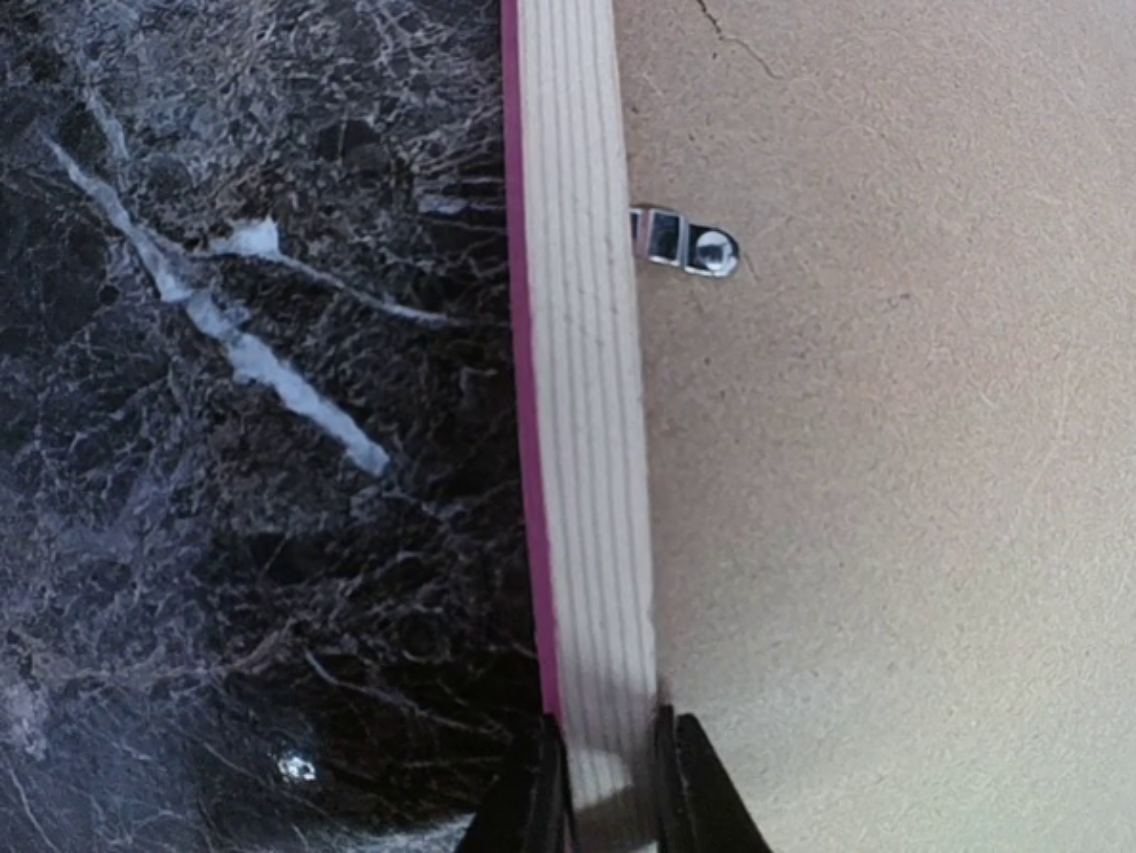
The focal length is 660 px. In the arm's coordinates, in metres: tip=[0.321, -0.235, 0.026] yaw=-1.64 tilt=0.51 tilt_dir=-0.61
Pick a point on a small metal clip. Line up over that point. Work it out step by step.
Small metal clip: at (664, 240)
Where the gripper would land: (596, 720)
Error right in the picture: about 0.012 m
Error up in the picture: about 0.078 m
Picture right, in the arm's axes = (cos(yaw), sin(yaw)) = (cos(-1.64), sin(-1.64)) = (-0.069, -0.998)
Picture up, in the arm's axes = (-sin(yaw), cos(yaw)) = (0.998, -0.069)
Move = error right * picture right + error up * picture up = 0.012 * (-0.069, -0.998) + 0.078 * (0.998, -0.069) = (0.077, -0.017) m
New position = tip + move = (0.321, -0.235) + (0.077, -0.017) = (0.398, -0.252) m
Distance to move = sqrt(0.077^2 + (-0.017)^2) = 0.079 m
Lined up to begin with (within 0.02 m)? 0.079 >= 0.02, so no
